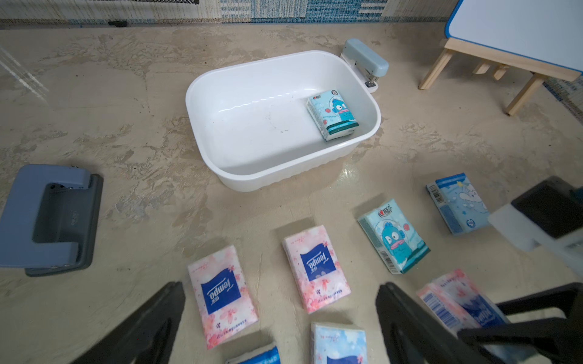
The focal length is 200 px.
The answer for where the grey hole punch is vertically in the image relative to the pink packet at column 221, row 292 is up.
Compared with the grey hole punch, the pink packet sits to the right in the photo.
